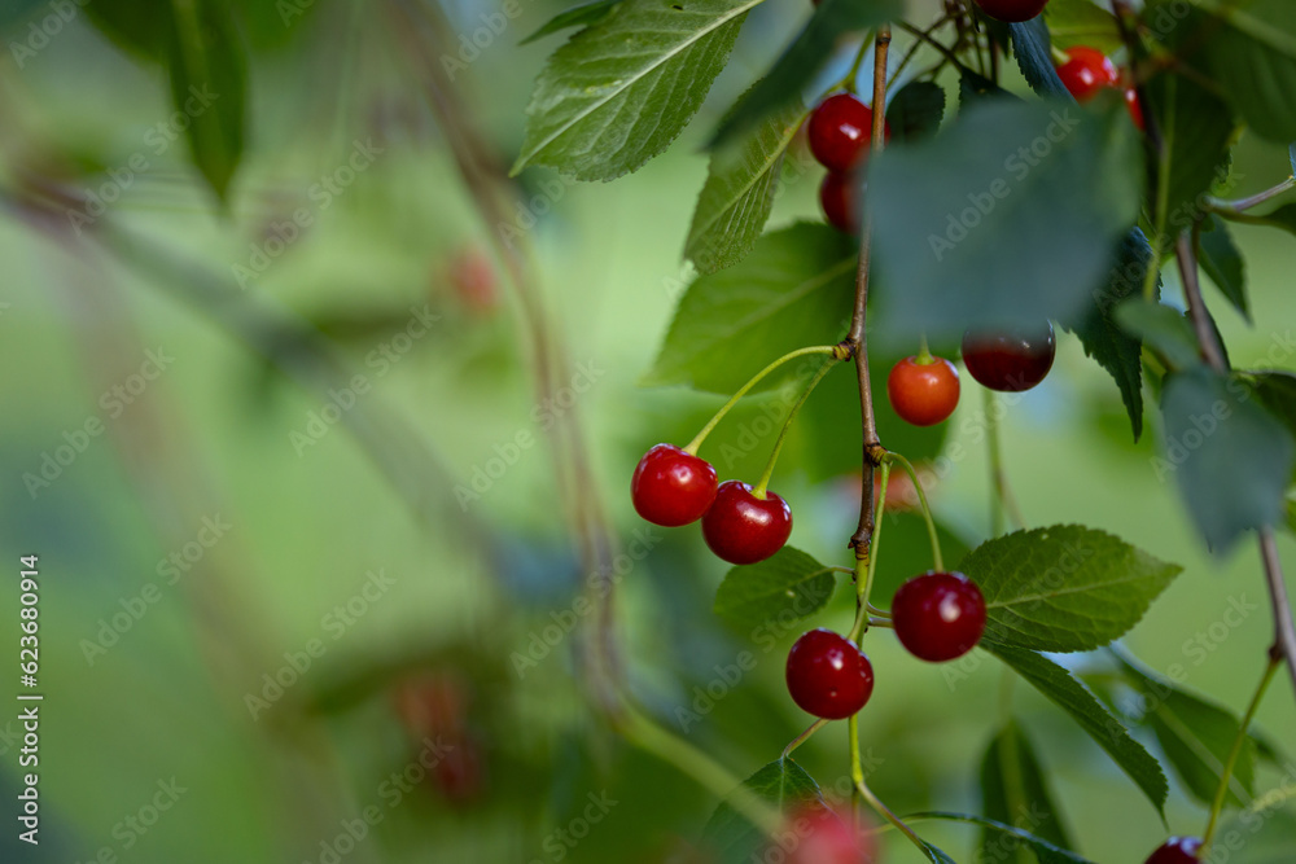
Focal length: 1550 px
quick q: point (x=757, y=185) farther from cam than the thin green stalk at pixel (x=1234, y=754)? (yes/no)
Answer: Yes
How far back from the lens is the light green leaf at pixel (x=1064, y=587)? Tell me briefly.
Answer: Approximately 316 mm.
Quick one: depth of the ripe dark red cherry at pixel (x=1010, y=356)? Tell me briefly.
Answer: Close to 314 mm.
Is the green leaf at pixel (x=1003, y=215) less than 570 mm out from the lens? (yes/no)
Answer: Yes
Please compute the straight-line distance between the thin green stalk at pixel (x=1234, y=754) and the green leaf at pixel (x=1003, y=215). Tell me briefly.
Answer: It comes to 113 mm.
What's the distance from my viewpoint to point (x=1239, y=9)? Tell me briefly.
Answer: It's about 277 mm away.
